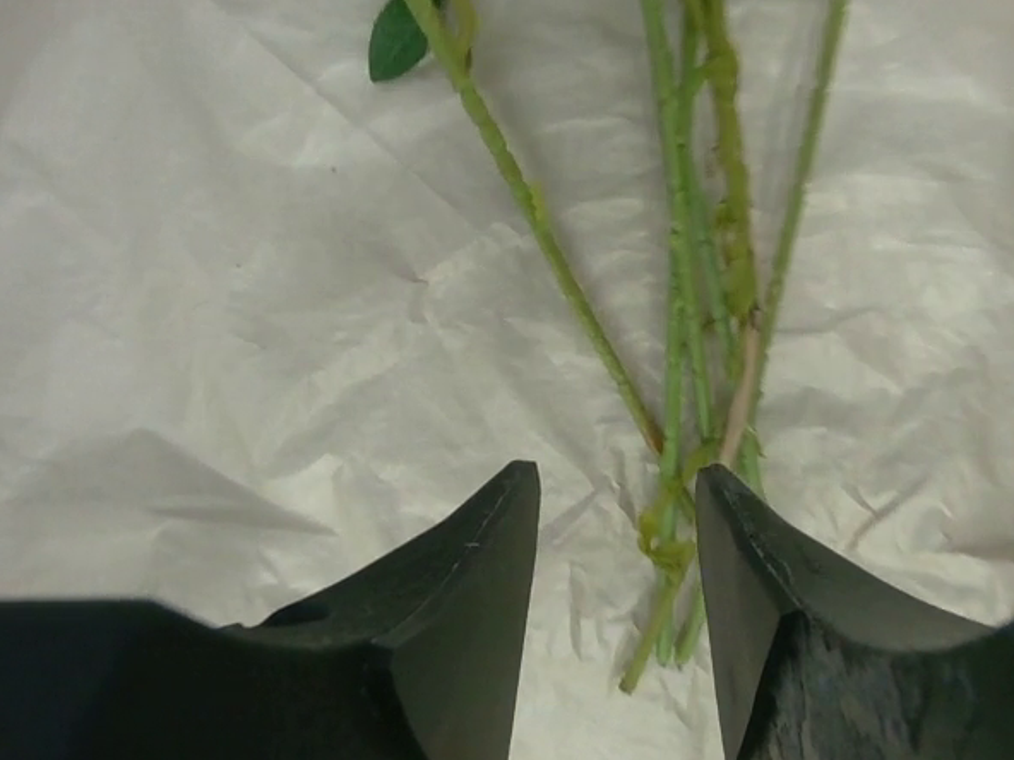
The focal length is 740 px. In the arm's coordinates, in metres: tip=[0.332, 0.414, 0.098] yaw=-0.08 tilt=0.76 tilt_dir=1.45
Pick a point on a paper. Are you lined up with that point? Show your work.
Paper: at (237, 346)
Going straight down, the gripper lands at: (610, 415)
Error right in the image: about -0.111 m
Error up in the image: about 0.022 m
Image right, in the arm's axes = (cos(yaw), sin(yaw)) = (cos(-0.08), sin(-0.08)) = (0.997, -0.080)
Image up, in the arm's axes = (-sin(yaw), cos(yaw)) = (0.080, 0.997)
Move = error right * image right + error up * image up = -0.111 * (0.997, -0.080) + 0.022 * (0.080, 0.997) = (-0.109, 0.031) m
Target = tip + move = (0.332, 0.414) + (-0.109, 0.031) = (0.223, 0.445) m
Distance to move = sqrt((-0.109)^2 + 0.031^2) = 0.113 m
Lined up (within 0.02 m)? 0.113 >= 0.02, so no
